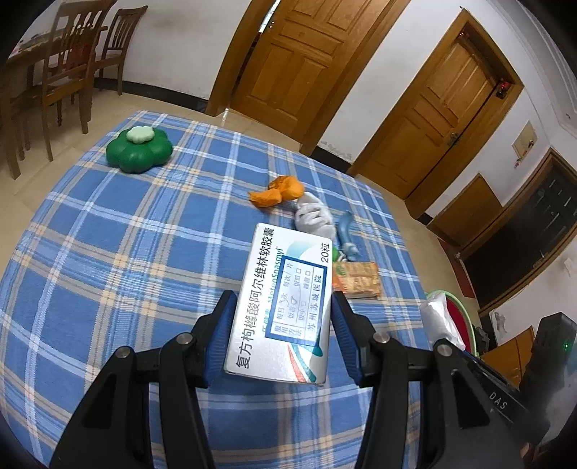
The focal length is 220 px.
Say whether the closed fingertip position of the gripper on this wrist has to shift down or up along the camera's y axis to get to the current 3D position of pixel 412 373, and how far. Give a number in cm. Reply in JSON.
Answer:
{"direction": "down", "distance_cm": 1.7}

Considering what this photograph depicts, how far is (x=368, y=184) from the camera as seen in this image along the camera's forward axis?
2.012m

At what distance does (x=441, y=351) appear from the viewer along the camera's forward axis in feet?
0.205

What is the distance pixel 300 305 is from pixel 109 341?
14.7cm

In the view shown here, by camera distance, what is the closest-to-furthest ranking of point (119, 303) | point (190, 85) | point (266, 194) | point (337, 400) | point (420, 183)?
point (119, 303), point (337, 400), point (266, 194), point (190, 85), point (420, 183)

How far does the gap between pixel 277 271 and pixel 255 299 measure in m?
0.020

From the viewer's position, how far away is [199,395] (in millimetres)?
123

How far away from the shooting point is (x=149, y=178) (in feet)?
0.741

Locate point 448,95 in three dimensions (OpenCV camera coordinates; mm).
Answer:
(1500, -1329, 1311)

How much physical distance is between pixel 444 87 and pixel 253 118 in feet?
6.103

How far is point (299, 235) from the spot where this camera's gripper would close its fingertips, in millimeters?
38

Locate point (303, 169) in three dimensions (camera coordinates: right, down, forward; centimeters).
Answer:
(3.1, -12.6, 39.2)

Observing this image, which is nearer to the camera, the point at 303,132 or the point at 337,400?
the point at 337,400

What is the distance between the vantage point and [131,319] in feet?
0.441

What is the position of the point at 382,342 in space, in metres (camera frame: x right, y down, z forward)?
(0.037, 0.040, 0.073)

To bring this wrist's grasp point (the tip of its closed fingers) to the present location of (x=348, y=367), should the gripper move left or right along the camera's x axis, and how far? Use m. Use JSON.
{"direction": "right", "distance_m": 0.026}

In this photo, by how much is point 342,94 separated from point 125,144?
164.3 centimetres

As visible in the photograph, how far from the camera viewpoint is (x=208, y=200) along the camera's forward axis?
0.247 meters

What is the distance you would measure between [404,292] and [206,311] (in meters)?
0.278

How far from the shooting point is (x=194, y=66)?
127.2 cm

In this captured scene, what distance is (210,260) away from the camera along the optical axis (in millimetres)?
201

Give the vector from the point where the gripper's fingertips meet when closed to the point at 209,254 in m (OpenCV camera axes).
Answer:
(-0.074, -0.019, 0.074)

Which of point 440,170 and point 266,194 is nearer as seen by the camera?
point 266,194

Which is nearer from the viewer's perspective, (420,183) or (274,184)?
(274,184)

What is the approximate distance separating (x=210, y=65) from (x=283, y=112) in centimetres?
78.5

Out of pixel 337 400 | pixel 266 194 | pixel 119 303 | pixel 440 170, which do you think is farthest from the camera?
pixel 440 170

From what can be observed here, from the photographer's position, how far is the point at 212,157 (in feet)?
0.993
